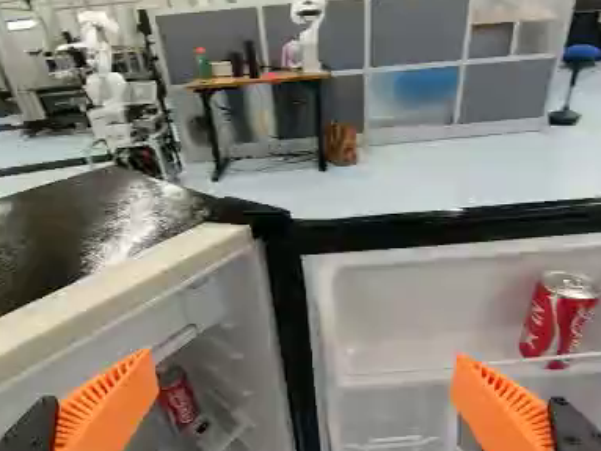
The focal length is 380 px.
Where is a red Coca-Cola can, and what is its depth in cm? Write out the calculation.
Position in the image: (564, 300)
Opposite edges: (546, 354), (573, 274)
Apparent size = sqrt((573 - 546)^2 + (354 - 274)^2) = 84 px
Actual size: about 9.4 cm
Distance = focal length * actual size / apparent size = 380 * 9.4 / 84 = 42.5 cm
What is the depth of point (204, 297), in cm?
49.5
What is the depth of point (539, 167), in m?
2.869
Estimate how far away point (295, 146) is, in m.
3.455
